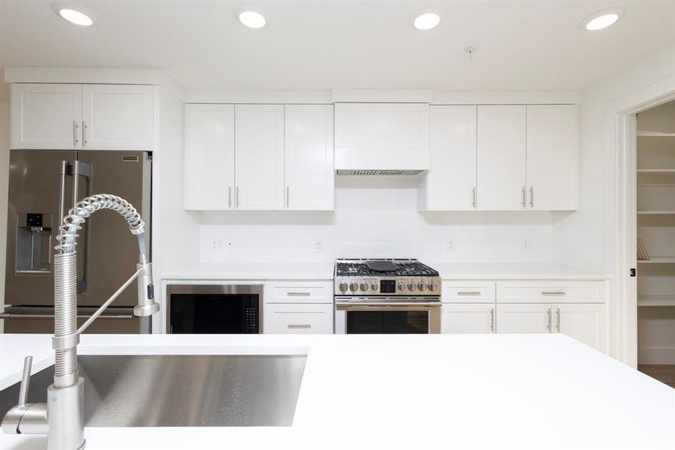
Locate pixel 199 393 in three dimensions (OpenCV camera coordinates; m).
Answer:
(-0.45, 0.54, 1.02)

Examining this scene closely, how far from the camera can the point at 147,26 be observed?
179 centimetres

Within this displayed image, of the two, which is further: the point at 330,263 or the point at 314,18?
the point at 330,263

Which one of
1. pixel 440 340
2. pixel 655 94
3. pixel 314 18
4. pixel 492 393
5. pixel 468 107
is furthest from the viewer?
pixel 468 107

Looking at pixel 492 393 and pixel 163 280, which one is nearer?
pixel 492 393

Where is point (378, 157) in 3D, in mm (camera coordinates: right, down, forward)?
(339, -558, 2602)

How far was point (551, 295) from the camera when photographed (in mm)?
2373

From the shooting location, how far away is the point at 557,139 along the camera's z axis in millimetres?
2689

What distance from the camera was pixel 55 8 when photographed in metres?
1.63

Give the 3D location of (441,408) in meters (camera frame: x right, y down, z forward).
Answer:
(0.23, 0.40, 0.69)

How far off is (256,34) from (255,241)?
174 cm

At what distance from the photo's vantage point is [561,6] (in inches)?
63.3

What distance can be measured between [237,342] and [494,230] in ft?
8.78

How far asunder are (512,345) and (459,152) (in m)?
1.98

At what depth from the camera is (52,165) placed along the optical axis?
7.08 ft

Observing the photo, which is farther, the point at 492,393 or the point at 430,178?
the point at 430,178

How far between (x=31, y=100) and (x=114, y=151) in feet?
2.41

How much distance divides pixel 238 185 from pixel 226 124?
1.74 feet

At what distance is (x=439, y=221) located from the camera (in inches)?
119

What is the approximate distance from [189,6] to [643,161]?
3.85 m

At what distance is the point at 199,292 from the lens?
7.60 feet

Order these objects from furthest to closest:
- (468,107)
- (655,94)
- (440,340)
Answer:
(468,107), (655,94), (440,340)

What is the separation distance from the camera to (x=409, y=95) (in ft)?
8.57
